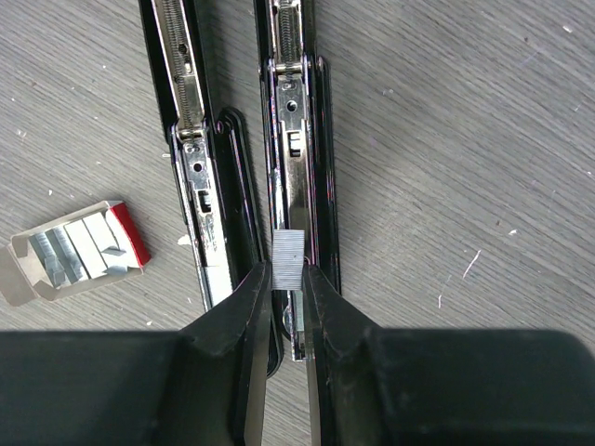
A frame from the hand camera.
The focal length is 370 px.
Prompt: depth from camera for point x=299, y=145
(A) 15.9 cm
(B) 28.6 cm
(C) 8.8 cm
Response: A

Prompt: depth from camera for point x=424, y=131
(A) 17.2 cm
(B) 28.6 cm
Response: A

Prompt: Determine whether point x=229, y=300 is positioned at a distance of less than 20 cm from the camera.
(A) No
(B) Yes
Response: B

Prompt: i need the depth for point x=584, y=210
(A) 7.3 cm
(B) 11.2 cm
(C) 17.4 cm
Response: C

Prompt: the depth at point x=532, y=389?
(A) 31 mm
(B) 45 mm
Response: A

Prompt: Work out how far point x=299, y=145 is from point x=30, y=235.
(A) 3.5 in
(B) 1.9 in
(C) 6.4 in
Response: C

